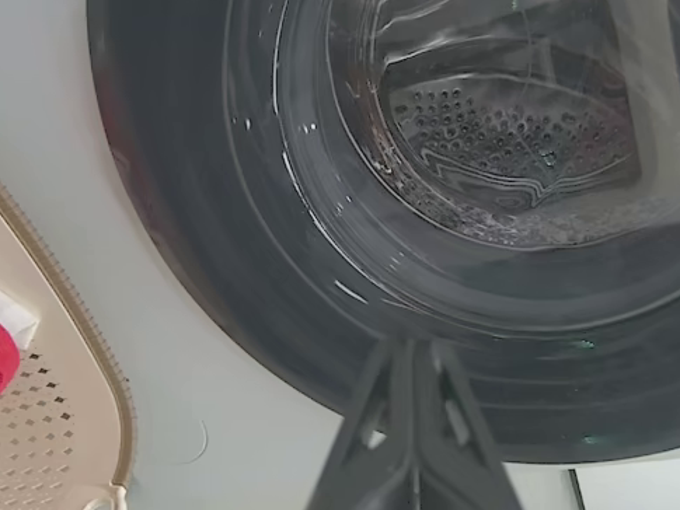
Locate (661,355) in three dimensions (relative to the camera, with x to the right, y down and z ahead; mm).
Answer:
(207, 65, 420)

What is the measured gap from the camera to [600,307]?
440mm

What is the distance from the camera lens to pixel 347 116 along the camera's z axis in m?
0.428

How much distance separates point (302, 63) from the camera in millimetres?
407

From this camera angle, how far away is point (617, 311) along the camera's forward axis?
0.435 metres

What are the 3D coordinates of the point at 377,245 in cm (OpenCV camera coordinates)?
(2.7, -0.5, 46.3)

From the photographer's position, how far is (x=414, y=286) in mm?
468

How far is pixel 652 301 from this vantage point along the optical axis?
423 millimetres

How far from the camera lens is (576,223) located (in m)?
0.433

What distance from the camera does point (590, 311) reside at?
0.443 m

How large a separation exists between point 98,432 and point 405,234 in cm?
24.7
